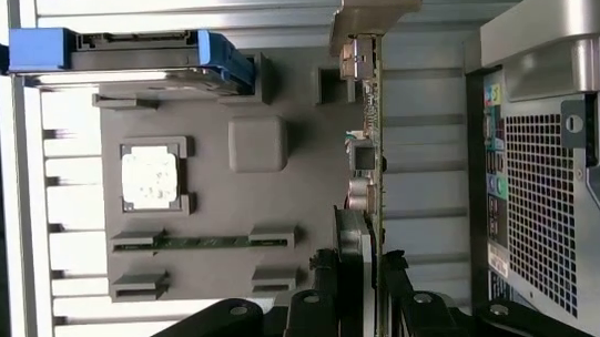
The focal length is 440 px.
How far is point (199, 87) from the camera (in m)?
0.260
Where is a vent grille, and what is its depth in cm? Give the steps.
Position in the image: (540, 167)
Edges: (538, 116), (544, 294)
Apparent span = sqrt((544 - 538)^2 + (294 - 116)^2) = 178 px
Physical span: about 11.0 cm
Distance from the camera = focal length * physical span / apparent span = 440 * 11.0 / 178 = 27.2 cm
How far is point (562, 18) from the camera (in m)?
0.211
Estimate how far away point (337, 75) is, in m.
0.340
